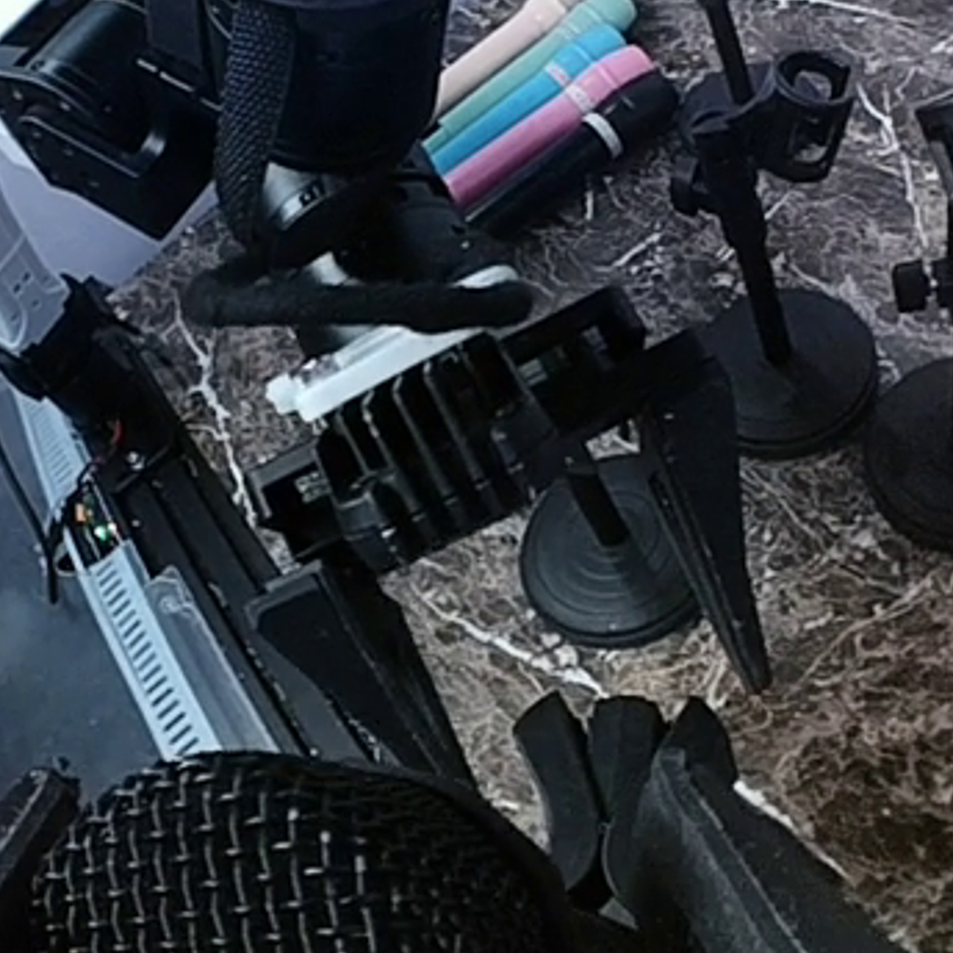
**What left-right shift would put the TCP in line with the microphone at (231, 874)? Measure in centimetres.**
left by 1

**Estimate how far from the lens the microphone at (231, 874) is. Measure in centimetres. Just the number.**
7

